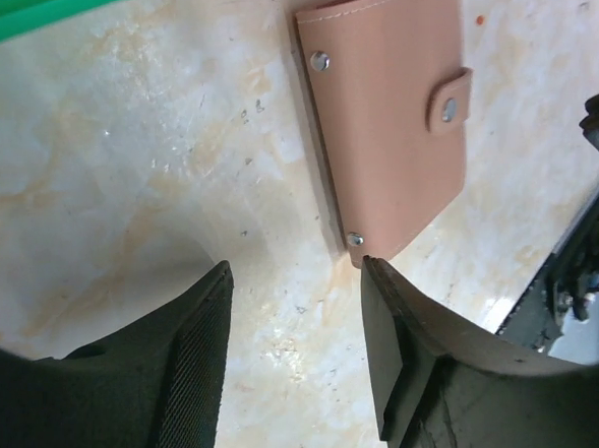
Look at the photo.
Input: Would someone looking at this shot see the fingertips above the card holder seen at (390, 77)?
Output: no
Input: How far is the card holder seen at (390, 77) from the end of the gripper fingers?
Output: roughly 7.8cm
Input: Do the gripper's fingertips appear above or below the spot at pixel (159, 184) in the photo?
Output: below
